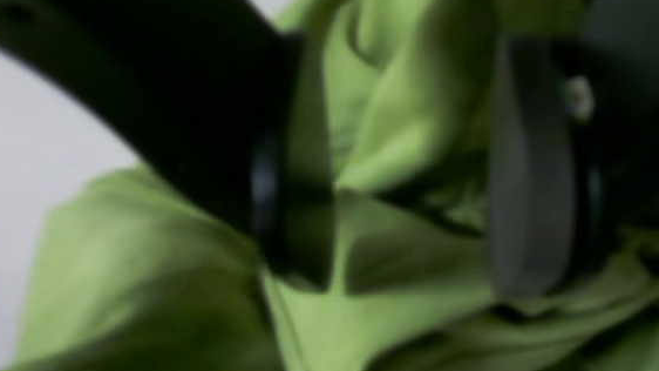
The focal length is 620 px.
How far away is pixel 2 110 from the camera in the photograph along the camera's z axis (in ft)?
0.733

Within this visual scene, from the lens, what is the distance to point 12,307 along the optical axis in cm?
24.6

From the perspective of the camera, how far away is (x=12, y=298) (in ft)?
0.805

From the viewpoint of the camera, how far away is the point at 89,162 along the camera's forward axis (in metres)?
0.231

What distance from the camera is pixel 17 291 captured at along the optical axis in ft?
0.801
